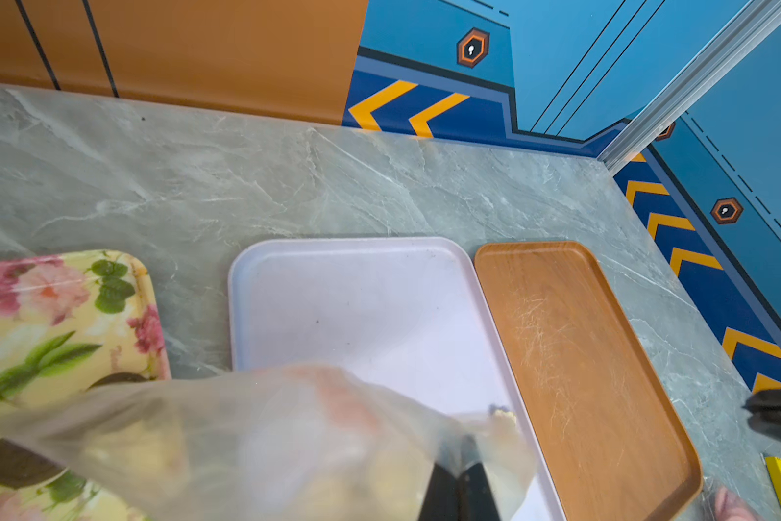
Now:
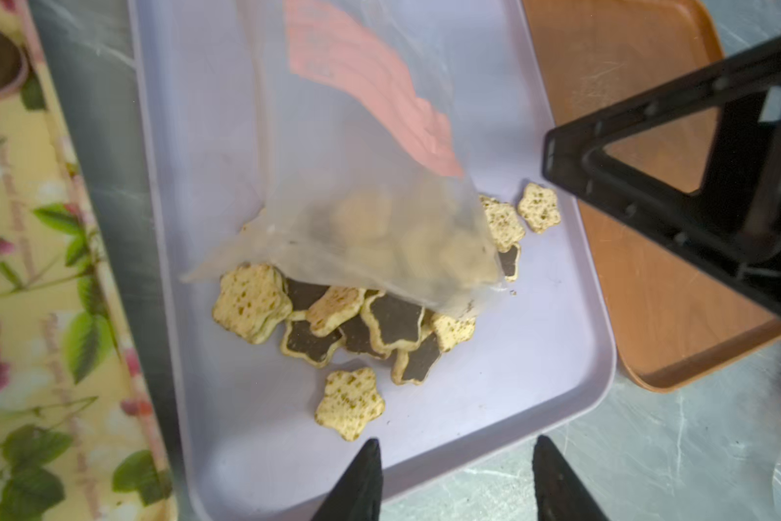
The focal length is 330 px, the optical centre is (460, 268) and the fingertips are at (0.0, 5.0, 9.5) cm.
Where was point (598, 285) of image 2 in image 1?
[553, 484]
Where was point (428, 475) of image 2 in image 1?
out of view
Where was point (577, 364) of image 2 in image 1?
out of view
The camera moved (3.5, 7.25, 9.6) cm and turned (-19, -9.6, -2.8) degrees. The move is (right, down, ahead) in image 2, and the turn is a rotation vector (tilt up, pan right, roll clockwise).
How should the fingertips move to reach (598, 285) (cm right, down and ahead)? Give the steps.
Same point in image 1: (553, 484)
Lens distortion: small, but non-square pixels can throw off triangulation
Depth ≈ 21.4 cm
Right of the camera = (x - centre x) * depth / focal length = (598 - 460) * 21.4 / 330 = 8.9 cm
Down from the camera = (y - centre y) * depth / focal length = (285 - 268) * 21.4 / 330 = 1.1 cm
Offset = (right, down, depth) - fingertips = (8.9, 1.1, 21.4) - (0.0, 5.0, 9.5) = (8.9, -3.9, 11.9) cm
Is that point where the fingertips would close? no
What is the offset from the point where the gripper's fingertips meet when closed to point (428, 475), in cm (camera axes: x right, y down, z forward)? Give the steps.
Same point in image 1: out of view, so can't triangulate
Depth ≈ 15.9 cm
Right of the camera ≈ -1.5 cm
Down from the camera ≈ 9.4 cm
Offset = (right, down, depth) - fingertips = (-1.5, 9.4, 15.9) - (0.0, 5.0, 9.5) = (-1.5, 4.4, 6.4) cm
Is that point where the fingertips would close? no
